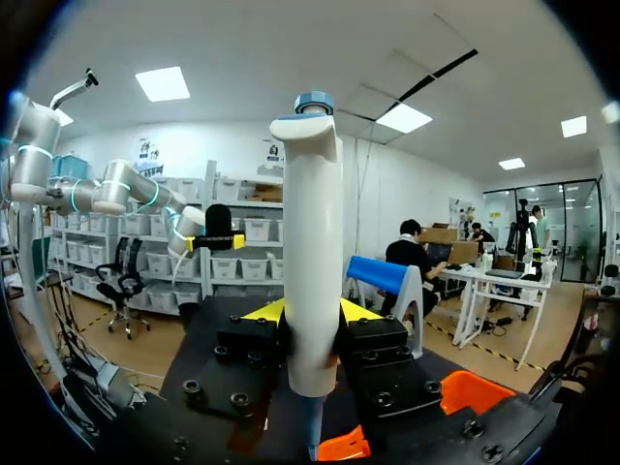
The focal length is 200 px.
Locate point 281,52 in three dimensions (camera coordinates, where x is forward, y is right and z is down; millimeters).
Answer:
(1315, -289, -1541)

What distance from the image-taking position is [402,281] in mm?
420

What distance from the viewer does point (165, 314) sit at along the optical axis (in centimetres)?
183.0

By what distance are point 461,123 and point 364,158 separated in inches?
66.46

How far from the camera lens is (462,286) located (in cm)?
282.2

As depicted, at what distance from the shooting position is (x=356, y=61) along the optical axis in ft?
4.601

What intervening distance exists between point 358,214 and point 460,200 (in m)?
2.981

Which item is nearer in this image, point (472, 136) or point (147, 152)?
point (147, 152)

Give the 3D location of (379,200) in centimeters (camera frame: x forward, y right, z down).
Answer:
(316.5, 105.1, -42.2)

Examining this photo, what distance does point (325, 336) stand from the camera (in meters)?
0.079

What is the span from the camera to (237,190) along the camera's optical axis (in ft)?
6.724

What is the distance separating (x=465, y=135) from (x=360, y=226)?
2.335 metres

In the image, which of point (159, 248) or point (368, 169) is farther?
point (368, 169)

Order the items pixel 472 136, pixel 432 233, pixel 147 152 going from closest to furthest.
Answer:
1. pixel 147 152
2. pixel 472 136
3. pixel 432 233

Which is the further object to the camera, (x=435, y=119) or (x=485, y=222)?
(x=485, y=222)

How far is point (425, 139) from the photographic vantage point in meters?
2.787

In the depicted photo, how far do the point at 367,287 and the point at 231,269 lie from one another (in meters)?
2.081

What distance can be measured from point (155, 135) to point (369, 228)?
11.809 feet

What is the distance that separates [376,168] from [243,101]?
2.263m

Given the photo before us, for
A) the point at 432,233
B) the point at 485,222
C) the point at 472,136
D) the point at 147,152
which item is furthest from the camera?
the point at 485,222

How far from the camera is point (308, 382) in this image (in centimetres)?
7.8

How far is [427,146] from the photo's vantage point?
305.7cm

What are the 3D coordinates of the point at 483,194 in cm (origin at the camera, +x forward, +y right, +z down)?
(443.1, 500.8, -94.3)
